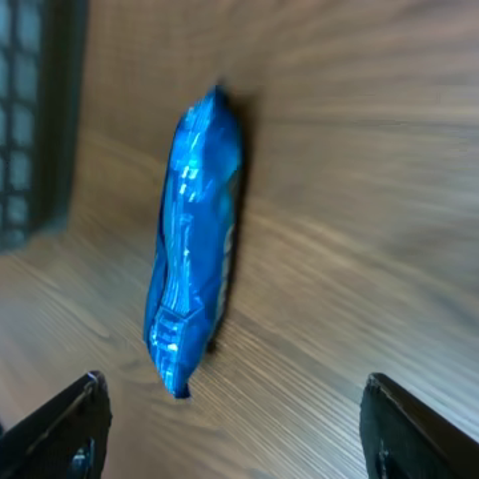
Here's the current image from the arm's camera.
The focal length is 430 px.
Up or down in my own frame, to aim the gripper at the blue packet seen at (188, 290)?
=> Down.
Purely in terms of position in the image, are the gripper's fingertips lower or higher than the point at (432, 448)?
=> Higher.
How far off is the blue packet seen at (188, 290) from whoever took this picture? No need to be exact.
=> 26cm.
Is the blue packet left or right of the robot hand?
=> Left.
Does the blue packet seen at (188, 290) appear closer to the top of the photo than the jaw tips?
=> Yes.
